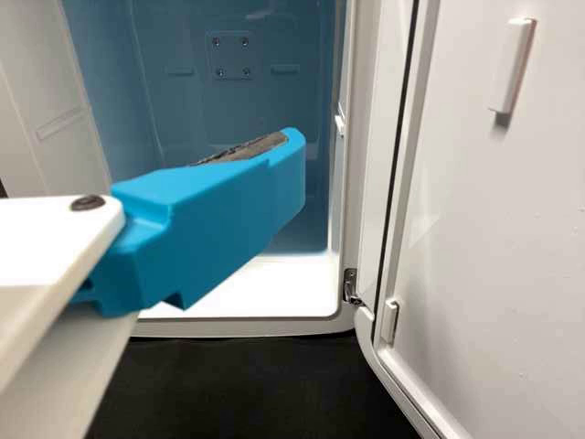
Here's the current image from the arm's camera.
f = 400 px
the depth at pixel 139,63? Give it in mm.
429 mm

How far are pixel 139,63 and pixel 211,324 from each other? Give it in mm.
286 mm

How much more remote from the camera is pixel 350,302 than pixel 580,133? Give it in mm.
175 mm

